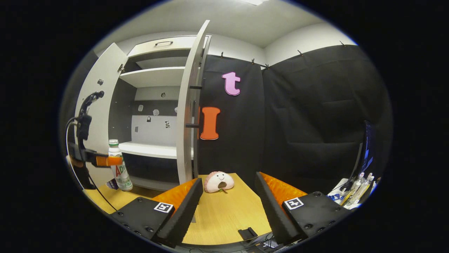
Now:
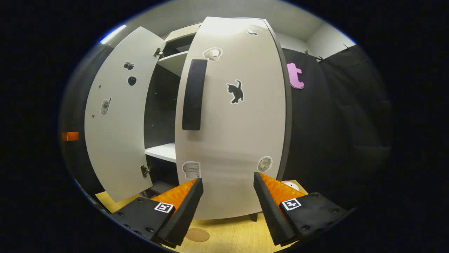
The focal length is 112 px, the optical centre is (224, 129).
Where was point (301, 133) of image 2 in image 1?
[233, 132]
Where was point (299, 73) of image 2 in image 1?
[236, 81]
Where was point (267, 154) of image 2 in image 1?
hidden
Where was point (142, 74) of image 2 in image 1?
[108, 88]
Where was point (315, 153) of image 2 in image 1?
[249, 149]
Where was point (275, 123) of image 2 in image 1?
hidden
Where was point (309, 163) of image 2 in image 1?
[245, 158]
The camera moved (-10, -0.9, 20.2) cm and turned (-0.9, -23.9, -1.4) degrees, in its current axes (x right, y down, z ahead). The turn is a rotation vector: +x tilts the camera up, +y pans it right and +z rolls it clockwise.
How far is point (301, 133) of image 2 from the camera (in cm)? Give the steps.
Match in image 1: (233, 132)
Lens distortion: too large to triangulate
Depth ≈ 73.7 cm
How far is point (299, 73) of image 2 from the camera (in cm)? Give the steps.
Match in image 1: (236, 81)
Lens distortion: too large to triangulate
Depth ≈ 73.2 cm
